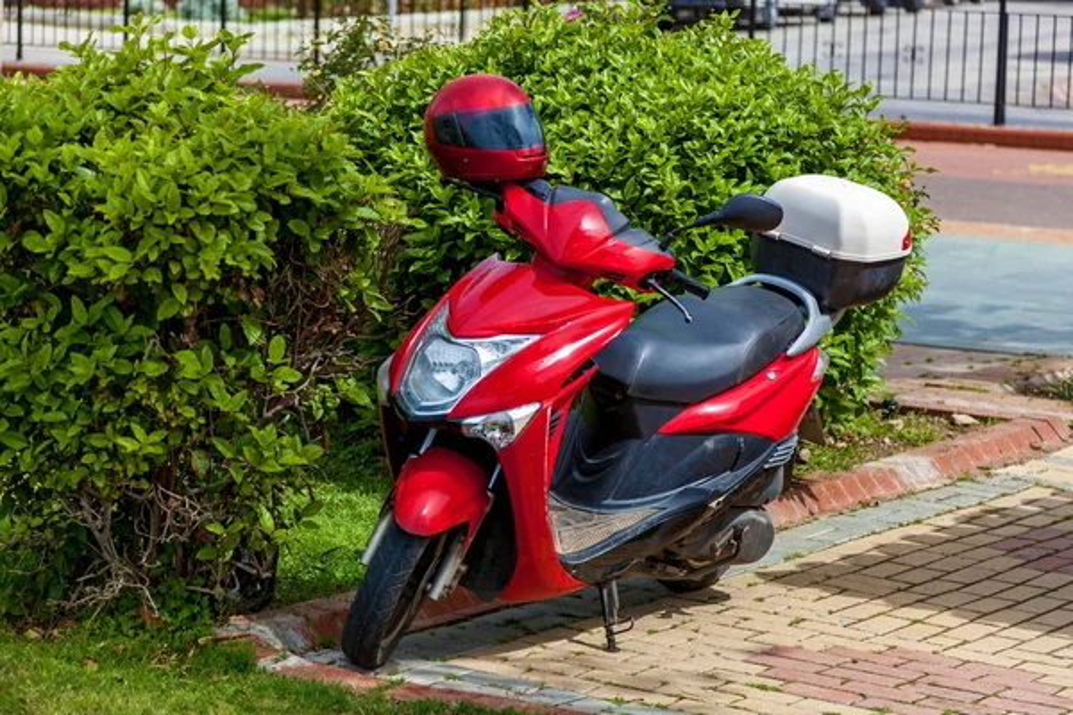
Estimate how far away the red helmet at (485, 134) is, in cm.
828.7
